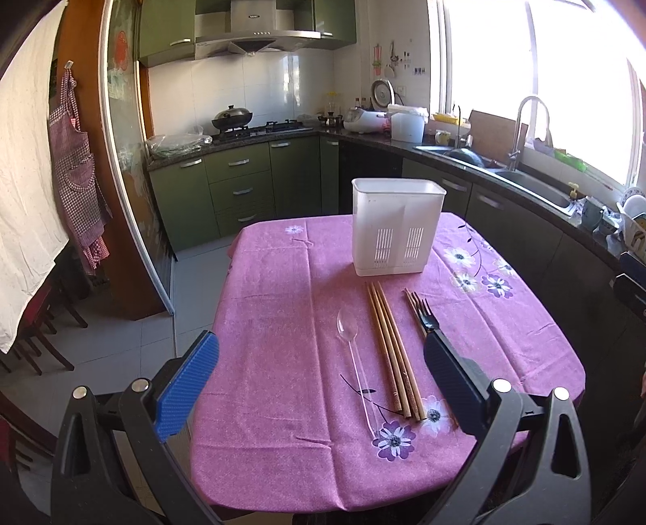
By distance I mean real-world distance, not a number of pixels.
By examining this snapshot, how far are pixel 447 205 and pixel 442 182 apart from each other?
0.326 feet

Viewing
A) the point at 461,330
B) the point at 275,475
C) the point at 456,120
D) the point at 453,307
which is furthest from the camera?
the point at 456,120

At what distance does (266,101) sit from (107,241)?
1.724 metres

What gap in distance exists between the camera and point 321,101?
204.1cm

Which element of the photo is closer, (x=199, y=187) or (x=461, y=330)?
(x=461, y=330)

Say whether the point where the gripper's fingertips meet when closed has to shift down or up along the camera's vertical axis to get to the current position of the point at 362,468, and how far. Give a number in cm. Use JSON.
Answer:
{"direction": "down", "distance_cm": 17.1}

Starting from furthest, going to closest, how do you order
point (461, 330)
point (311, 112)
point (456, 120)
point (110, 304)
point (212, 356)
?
point (311, 112), point (110, 304), point (456, 120), point (461, 330), point (212, 356)

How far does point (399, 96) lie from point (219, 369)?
1.984 m

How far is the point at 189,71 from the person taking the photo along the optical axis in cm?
135.5

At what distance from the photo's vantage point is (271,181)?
1.751 metres

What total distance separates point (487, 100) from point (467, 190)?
35.63 inches

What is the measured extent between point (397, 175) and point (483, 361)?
1058 mm

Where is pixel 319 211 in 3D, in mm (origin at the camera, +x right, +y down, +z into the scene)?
(-10, -453, 2102)

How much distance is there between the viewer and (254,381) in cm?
27.4

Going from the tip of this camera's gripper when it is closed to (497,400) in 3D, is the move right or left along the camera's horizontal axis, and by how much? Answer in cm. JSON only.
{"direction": "right", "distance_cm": 5.8}

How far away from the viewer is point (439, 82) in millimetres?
1227

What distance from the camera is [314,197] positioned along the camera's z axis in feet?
6.578

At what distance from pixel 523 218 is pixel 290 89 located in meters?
2.129

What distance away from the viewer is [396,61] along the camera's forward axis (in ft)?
4.390

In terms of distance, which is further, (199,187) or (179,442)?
(199,187)

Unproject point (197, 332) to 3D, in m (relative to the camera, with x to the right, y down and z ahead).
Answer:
(-0.663, 0.365, 1.185)

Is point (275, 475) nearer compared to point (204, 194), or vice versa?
point (275, 475)

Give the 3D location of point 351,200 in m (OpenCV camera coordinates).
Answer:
(0.204, -0.435, 1.630)

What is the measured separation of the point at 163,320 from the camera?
1235 mm

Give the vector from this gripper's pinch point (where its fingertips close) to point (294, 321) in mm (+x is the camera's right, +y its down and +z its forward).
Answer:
(-37, 47, 223)

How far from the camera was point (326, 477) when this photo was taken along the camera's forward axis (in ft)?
0.590

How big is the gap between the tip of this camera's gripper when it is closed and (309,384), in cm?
17.9
